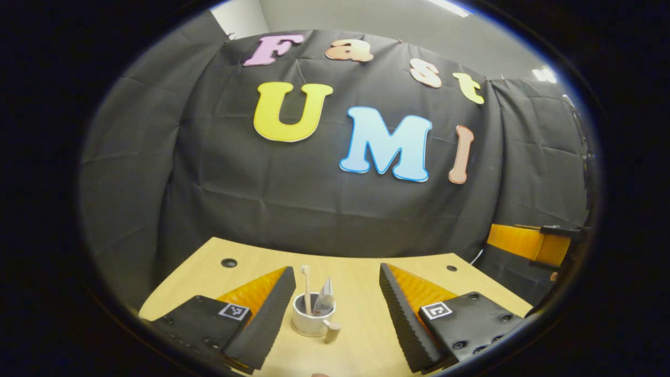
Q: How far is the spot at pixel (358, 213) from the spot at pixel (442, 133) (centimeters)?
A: 63.3 cm
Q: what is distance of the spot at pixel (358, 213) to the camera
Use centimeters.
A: 77.4 cm
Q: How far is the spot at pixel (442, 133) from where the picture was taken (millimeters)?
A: 735 mm
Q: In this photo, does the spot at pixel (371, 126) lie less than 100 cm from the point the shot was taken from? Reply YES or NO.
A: YES
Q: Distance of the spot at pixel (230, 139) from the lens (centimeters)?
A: 69.3 cm
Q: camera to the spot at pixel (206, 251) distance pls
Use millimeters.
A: 489 mm
